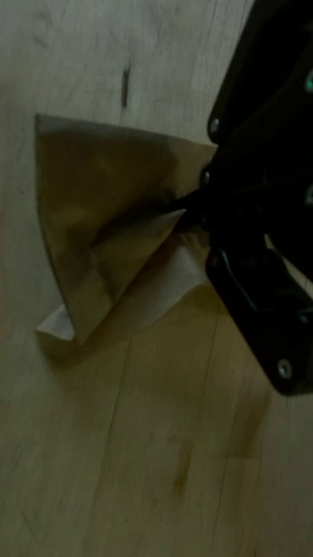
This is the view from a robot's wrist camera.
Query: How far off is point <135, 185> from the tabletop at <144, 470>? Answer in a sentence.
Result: In the real scene, the tabletop at <144, 470> and point <135, 185> are separated by 139 millimeters, point to point.
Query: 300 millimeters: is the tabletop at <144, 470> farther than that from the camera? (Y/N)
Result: N
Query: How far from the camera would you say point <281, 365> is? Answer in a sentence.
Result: Relative to the camera, point <281, 365> sits at a depth of 86 millimeters.
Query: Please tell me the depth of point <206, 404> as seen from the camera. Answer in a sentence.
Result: The estimated depth of point <206, 404> from the camera is 172 millimeters.
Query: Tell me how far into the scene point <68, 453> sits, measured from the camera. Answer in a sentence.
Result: The depth of point <68, 453> is 143 millimeters.
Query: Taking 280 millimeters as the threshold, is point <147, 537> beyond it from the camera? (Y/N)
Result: N
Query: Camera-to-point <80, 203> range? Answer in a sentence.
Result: The camera depth at point <80, 203> is 143 millimeters.
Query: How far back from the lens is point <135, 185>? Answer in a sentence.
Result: Looking through the camera, point <135, 185> is about 153 millimeters away.
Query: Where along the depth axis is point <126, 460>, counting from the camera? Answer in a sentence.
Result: In this image, the depth of point <126, 460> is roughly 153 millimeters.
